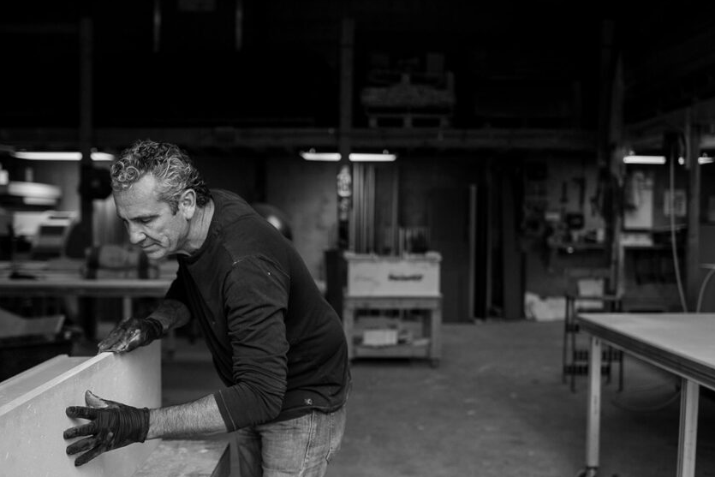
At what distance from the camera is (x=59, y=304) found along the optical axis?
8.35m

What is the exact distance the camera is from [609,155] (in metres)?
7.58

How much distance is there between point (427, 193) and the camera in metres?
10.5

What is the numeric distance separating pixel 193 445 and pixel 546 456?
2.59 metres

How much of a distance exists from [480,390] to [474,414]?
770 mm

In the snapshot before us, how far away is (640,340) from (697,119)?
340 centimetres

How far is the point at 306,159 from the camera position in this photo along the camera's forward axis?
10392mm

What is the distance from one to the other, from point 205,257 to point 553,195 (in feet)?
30.6

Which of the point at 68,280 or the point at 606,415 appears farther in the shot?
the point at 68,280

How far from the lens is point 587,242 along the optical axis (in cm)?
1015

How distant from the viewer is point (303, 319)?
1.98 metres

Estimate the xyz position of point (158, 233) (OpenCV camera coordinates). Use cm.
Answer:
(-57, -1, 183)

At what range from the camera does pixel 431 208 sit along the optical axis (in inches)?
411

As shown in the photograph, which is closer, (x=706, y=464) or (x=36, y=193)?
(x=706, y=464)

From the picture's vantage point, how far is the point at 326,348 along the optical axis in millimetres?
2030

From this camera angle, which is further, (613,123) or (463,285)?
(463,285)

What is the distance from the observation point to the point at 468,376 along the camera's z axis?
21.2 ft

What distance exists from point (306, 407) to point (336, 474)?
207cm

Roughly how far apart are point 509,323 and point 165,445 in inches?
314

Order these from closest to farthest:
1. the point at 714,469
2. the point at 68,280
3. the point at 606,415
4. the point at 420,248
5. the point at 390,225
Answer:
the point at 714,469
the point at 606,415
the point at 68,280
the point at 420,248
the point at 390,225

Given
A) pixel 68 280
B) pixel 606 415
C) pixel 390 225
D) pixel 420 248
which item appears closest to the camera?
pixel 606 415

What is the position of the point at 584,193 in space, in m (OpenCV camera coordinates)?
(3.64, -0.71, 10.55)

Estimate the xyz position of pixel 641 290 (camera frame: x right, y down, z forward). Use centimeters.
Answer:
(400, 74, 927)
